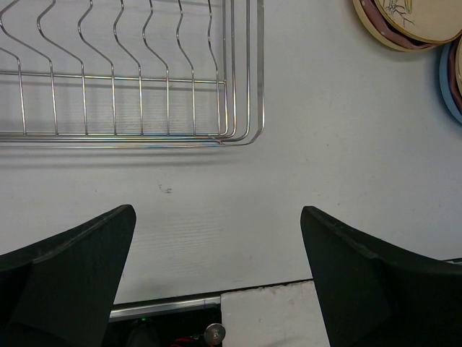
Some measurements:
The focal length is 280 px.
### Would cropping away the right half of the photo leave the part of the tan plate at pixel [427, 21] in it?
No

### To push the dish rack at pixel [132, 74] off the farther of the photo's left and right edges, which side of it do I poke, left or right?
Left

